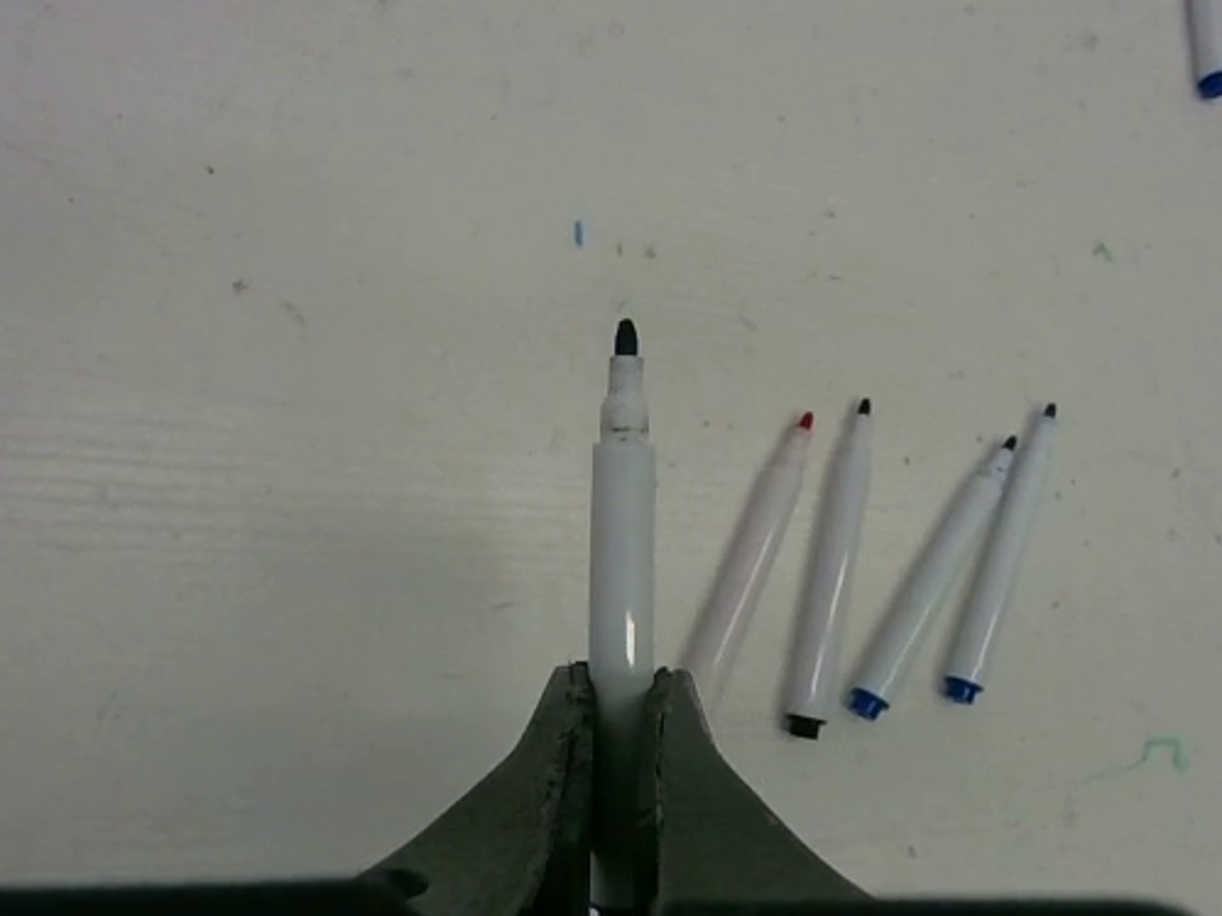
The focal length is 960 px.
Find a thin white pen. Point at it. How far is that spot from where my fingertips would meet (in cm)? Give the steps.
Where the fingertips would meet: at (645, 692), depth: about 14.8 cm
Thin white pen: at (826, 593), depth: about 24.0 cm
Forward = object depth - fingertip depth = 24.0 - 14.8 = 9.2 cm
Right of the fingertips: about 4.0 cm
Down from the fingertips: about -0.9 cm
Distance = sqrt(forward^2 + right^2 + down^2) = sqrt(9.2^2 + 4.0^2 + (-0.9)^2) = 10.1 cm
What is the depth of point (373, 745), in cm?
20.5
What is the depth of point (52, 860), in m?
0.185
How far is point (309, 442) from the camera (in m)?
0.208
